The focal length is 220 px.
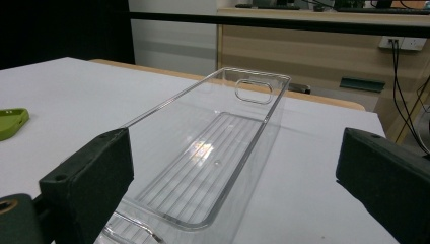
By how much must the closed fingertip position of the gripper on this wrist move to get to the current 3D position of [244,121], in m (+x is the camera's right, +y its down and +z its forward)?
(0.037, -0.007, 0.219)

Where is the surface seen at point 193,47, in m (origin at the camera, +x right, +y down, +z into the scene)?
(-0.154, -0.536, 1.590)

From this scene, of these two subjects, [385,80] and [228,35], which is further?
[228,35]

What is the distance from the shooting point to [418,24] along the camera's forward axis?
1.009 m

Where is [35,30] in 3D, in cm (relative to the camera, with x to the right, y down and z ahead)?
(-98.4, -49.9, 120.6)

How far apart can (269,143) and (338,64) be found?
1.255m

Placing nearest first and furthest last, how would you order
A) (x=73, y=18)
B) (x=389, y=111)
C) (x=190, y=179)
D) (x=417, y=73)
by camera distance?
1. (x=190, y=179)
2. (x=417, y=73)
3. (x=389, y=111)
4. (x=73, y=18)

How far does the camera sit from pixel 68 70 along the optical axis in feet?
1.810

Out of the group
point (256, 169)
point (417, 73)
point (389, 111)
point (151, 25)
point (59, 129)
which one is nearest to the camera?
point (256, 169)

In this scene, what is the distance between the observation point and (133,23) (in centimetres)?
173.2

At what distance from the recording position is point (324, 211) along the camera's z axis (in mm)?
189

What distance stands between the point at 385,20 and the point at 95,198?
56.32 inches

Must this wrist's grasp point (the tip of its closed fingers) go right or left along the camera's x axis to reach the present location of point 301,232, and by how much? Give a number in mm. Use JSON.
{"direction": "right", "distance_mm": 58}

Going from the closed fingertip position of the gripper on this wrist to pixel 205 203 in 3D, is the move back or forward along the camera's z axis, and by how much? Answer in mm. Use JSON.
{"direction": "forward", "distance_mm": 83}

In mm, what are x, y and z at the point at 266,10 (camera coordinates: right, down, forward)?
(309, -661, 1310)

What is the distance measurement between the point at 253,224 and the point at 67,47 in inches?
63.71

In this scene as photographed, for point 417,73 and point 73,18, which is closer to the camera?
point 417,73

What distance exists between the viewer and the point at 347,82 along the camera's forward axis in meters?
1.279

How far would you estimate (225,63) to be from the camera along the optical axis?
157.0 centimetres

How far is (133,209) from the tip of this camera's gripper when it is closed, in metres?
0.058

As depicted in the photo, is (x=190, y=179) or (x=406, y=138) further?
(x=406, y=138)

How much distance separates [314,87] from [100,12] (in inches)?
57.07

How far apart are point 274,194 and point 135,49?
188.8cm

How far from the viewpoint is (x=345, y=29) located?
0.912m

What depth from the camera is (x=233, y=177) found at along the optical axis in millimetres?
121

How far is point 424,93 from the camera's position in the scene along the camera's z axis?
1.143 m

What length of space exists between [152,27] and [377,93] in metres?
1.561
